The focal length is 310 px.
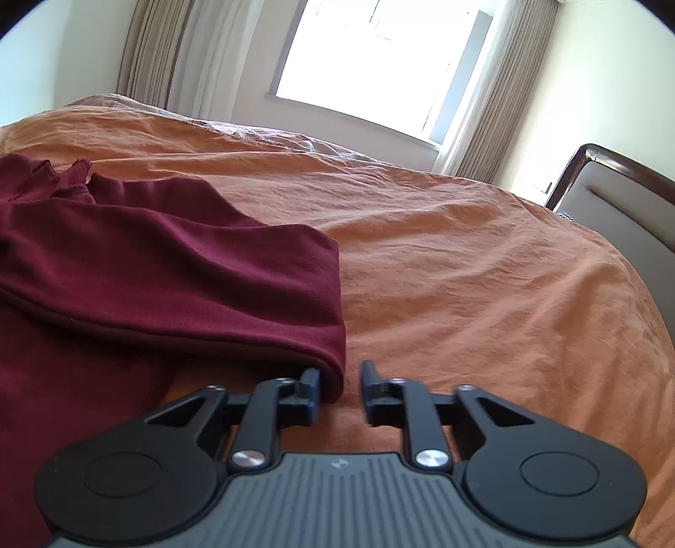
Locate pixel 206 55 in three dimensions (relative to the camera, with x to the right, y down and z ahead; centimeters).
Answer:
(-96.4, -173.1, 162.5)

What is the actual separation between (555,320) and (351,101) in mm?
2343

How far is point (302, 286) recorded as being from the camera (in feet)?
0.639

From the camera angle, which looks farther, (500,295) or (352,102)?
(352,102)

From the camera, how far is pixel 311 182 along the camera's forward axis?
1.320ft

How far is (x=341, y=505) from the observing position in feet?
0.150

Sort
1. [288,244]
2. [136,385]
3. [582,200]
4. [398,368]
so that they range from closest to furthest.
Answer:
1. [136,385]
2. [398,368]
3. [288,244]
4. [582,200]

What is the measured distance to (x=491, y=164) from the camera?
209.0 centimetres

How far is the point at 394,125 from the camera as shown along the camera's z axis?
2184 millimetres

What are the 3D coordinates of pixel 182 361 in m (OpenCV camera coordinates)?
(-0.082, 0.034, 0.148)

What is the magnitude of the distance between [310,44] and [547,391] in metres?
2.501

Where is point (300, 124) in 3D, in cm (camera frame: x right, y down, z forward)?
(-30.4, -128.6, 210.2)

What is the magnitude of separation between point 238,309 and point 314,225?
0.153 meters

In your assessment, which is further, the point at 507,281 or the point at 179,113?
the point at 179,113

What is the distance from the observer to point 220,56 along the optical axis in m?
1.648

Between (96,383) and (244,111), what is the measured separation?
2444 millimetres

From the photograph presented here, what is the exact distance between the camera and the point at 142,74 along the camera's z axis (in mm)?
1618

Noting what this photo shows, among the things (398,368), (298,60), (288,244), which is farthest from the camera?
(298,60)

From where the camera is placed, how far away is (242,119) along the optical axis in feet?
6.666

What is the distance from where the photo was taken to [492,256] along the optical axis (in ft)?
1.150

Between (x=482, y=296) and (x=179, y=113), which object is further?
(x=179, y=113)

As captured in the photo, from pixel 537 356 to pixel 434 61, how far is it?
8.527 feet

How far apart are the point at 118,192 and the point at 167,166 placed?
0.101 m
